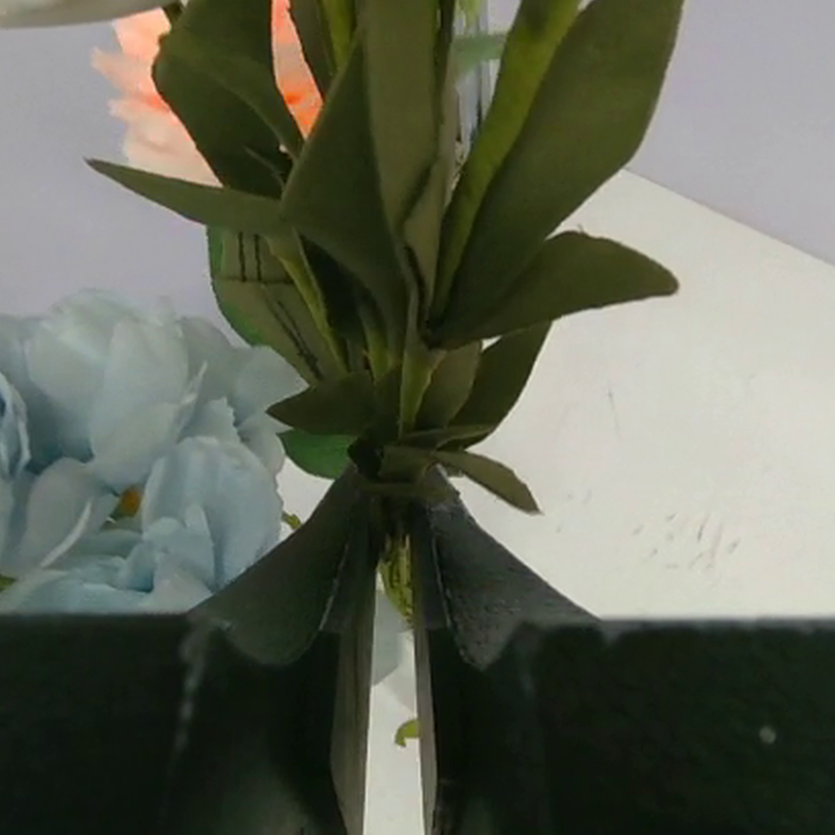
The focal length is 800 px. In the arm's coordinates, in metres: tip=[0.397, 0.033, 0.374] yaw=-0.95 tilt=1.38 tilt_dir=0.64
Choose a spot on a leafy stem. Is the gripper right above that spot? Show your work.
Leafy stem: pixel (399, 207)
Where the gripper would land: (394, 474)
Gap right in the image ≈ 0.010 m
Gap up in the image ≈ 0.007 m
Image right, in the arm's axes = (cos(yaw), sin(yaw)) = (cos(-0.95), sin(-0.95)) = (0.582, -0.813)
Image up, in the arm's axes = (-sin(yaw), cos(yaw)) = (0.813, 0.582)
Move = gap right × image right + gap up × image up = 0.010 × (0.582, -0.813) + 0.007 × (0.813, 0.582) = (0.012, -0.004) m
Goal = tip + move = (0.397, 0.033) + (0.012, -0.004) = (0.409, 0.029) m
Length of the move = √(0.012² + (-0.004)²) = 0.013 m
Lined up (within 0.02 m)? 0.013 < 0.02, so yes
